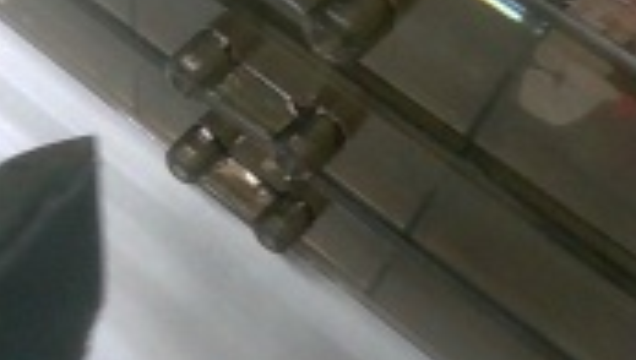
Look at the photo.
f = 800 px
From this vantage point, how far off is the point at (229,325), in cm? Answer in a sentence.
The distance from the camera to the point at (229,325) is 18.0 centimeters.
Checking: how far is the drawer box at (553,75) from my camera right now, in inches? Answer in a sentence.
The drawer box at (553,75) lies at roughly 4.3 inches from the camera.
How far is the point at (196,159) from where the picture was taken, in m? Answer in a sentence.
The distance from the camera to the point at (196,159) is 0.178 meters.
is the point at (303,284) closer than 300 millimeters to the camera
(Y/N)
Y
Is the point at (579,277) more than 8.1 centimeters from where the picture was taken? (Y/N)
Y
